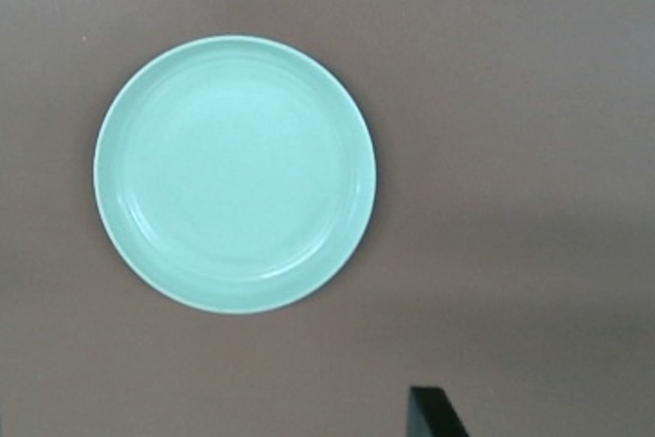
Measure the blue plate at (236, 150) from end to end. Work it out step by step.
Physical size ≈ 19.8 cm
Edge pixels: (94, 174), (375, 174)
Size in the image = 375 - 94 = 281 px
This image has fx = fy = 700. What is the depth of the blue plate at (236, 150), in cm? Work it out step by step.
Distance = focal length · physical size / size in the image = 700 · 19.8 / 281 = 49.3 cm
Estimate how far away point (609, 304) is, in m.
0.508
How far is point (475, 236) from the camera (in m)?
0.508
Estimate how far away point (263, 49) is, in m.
0.481
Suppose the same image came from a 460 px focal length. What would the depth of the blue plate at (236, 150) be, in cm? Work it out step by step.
Distance = focal length · physical size / size in the image = 460 · 19.8 / 281 = 32.4 cm
